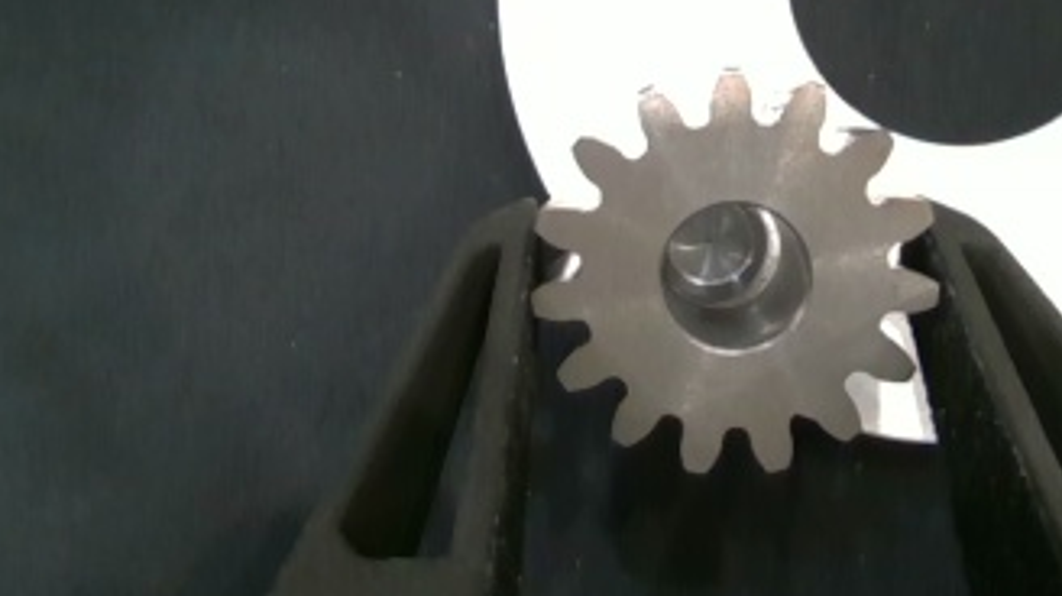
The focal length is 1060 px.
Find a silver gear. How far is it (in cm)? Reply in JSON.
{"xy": [726, 367], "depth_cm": 10.6}
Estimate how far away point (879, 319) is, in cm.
10.5
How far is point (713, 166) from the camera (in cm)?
10.4
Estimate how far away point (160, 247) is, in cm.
17.1
